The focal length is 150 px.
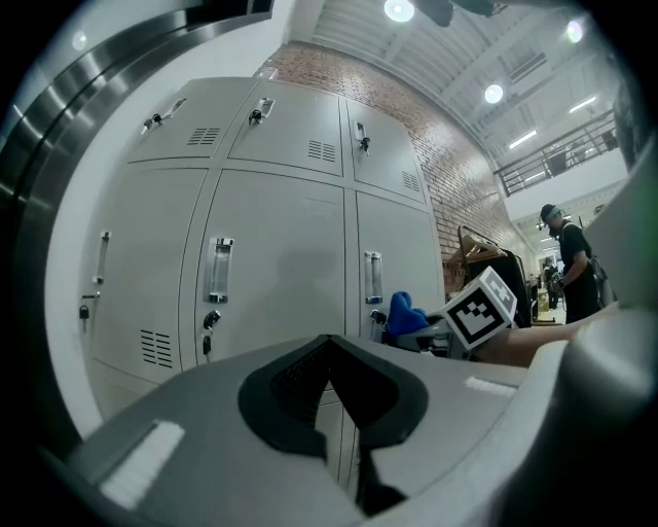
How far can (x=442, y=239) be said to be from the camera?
1.181 meters

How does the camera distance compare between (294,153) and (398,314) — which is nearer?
(398,314)

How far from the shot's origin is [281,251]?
0.873ft

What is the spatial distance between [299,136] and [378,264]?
369 millimetres

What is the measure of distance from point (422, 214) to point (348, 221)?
0.263 metres

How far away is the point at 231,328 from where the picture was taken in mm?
218

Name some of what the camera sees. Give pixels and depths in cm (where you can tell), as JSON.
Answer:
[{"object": "cloth", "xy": [402, 313], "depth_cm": 23.9}, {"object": "person", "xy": [571, 271]}]

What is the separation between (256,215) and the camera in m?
0.262

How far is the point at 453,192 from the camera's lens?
1488mm

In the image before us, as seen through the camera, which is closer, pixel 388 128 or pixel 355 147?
pixel 355 147

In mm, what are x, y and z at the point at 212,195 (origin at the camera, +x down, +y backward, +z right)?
(-127, -239, -222)

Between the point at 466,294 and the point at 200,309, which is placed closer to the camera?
the point at 466,294

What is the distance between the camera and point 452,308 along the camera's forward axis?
15.4cm

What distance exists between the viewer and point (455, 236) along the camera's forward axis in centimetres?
128.8

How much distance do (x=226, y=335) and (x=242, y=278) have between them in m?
0.098

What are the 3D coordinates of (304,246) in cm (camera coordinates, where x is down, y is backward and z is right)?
(-2.8, -28.2, -4.6)

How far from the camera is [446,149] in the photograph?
1.785m

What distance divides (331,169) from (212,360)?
1.492 ft
